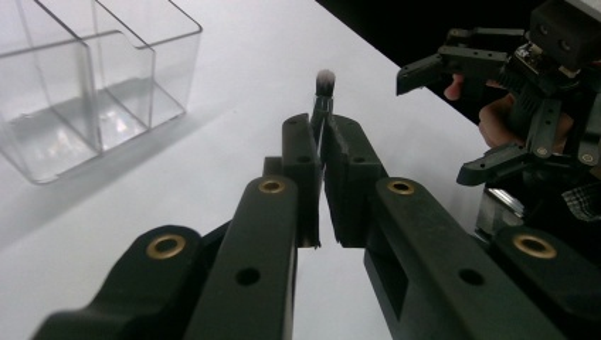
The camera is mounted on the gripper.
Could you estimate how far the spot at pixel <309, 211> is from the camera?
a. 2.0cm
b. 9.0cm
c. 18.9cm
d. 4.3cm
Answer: b
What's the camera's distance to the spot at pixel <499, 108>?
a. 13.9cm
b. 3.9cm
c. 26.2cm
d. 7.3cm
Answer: c
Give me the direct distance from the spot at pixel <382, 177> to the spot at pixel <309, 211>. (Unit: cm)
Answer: 2.3cm
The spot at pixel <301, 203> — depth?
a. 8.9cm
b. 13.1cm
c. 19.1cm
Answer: a
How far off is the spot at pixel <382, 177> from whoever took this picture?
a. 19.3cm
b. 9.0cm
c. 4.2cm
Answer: b
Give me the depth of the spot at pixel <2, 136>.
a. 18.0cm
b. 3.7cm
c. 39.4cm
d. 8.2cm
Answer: a
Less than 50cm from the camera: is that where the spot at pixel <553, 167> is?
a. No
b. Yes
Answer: b
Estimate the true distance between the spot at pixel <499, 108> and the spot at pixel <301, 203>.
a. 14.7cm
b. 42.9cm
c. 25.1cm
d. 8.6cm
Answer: c
